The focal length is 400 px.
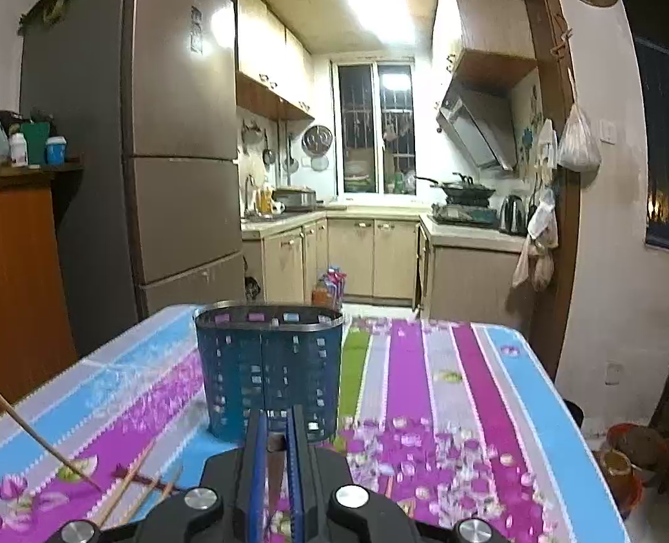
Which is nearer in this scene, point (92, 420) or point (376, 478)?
point (376, 478)

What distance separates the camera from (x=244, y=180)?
9.657 feet

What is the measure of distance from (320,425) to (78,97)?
3.762 ft

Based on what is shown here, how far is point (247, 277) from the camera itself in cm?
196.0

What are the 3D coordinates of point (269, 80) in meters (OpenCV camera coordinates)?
(-0.373, -1.234, 2.306)

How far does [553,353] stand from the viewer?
1.498 metres

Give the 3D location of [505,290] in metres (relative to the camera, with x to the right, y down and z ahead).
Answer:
(0.797, 0.067, 1.717)

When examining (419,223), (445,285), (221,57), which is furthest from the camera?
(419,223)

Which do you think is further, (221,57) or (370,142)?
(370,142)

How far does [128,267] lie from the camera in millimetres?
980

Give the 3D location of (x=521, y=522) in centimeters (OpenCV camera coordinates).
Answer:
(18.1, 21.6, 27.8)

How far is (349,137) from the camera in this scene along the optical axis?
12.170 ft

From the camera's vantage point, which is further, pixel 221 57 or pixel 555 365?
pixel 555 365

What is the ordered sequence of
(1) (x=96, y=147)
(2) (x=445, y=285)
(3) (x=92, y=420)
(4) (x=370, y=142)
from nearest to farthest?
(3) (x=92, y=420) → (1) (x=96, y=147) → (2) (x=445, y=285) → (4) (x=370, y=142)

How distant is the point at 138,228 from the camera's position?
0.944 meters

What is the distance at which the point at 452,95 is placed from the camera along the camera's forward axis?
2291mm

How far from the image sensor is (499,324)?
176.4cm

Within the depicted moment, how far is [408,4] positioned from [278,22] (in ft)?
3.113

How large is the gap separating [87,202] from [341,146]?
9.908ft

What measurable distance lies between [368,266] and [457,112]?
58.74 inches

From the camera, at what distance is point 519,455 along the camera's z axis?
0.373 m

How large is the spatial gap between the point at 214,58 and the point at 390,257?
2.329 meters

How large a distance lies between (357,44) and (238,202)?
8.461 feet
